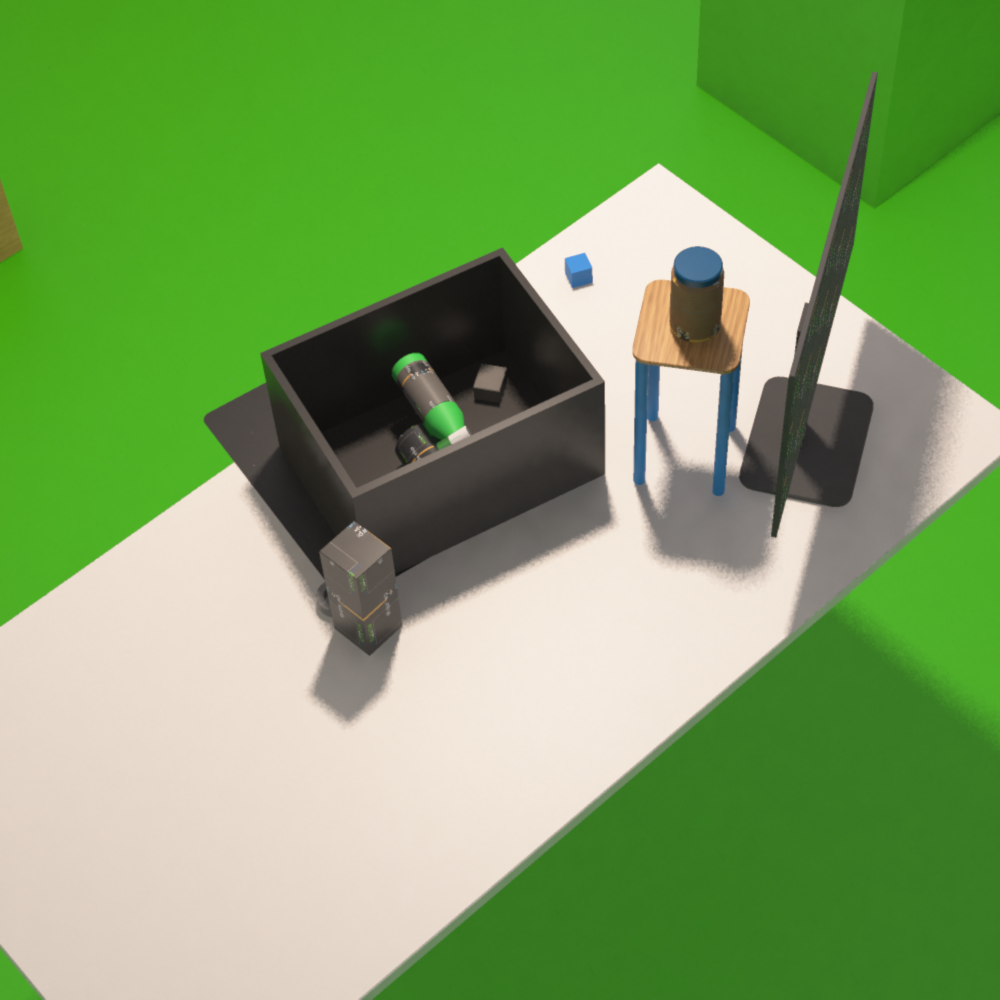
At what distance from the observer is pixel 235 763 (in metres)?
2.871

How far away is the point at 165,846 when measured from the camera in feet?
9.189

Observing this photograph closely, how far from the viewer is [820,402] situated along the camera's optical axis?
3.186 meters

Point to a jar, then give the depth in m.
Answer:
[696,294], 2.804 m

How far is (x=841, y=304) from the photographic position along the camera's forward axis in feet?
10.868

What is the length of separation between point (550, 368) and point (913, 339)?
1.530 meters

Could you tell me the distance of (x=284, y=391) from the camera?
2970mm

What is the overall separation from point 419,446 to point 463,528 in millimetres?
141

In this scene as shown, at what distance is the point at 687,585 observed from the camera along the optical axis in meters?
3.012

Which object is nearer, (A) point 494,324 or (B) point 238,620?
(B) point 238,620

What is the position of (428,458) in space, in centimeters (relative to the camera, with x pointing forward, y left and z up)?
(288.9, 9.9, 5.7)

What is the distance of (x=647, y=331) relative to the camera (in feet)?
9.537

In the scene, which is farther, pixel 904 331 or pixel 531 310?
pixel 904 331

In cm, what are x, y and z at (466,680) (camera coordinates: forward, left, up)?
(293.4, 4.7, -25.3)

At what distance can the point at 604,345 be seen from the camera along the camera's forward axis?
3283 millimetres

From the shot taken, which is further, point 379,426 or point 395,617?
point 379,426

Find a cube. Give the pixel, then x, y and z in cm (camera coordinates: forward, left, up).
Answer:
(578, 270), at (333.0, -12.5, 36.6)

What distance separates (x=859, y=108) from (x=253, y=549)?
2.011 metres

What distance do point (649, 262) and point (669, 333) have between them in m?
0.502
